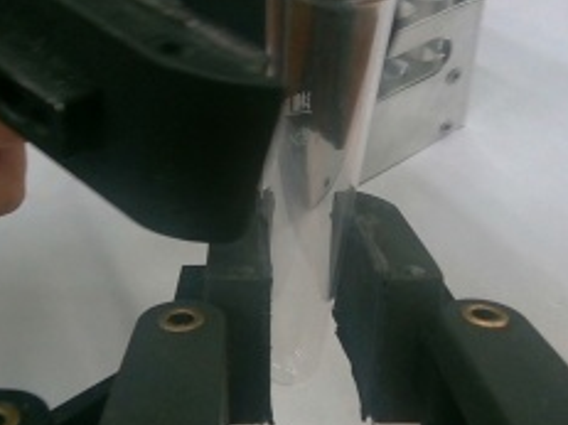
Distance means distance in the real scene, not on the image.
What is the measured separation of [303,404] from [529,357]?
5.68 inches

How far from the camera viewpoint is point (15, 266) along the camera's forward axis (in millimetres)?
269

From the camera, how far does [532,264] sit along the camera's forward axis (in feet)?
0.758

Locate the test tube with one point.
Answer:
(320,106)

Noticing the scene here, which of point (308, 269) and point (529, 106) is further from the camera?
point (529, 106)

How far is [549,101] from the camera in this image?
307 mm

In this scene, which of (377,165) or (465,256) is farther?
(377,165)

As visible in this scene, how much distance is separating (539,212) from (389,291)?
0.662ft

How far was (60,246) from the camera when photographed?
0.275m

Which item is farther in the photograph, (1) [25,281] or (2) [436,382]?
(1) [25,281]

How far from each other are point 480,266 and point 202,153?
19.9 centimetres

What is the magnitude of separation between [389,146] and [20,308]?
0.648ft

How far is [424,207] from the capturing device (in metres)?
0.262

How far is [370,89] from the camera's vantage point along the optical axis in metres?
0.075

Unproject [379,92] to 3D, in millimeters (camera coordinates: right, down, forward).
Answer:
(44, -55, 252)

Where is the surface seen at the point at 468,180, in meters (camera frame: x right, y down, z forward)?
(0.092, -0.016, 0.271)

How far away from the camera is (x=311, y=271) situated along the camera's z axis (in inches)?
3.60

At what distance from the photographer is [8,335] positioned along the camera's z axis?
0.239 metres
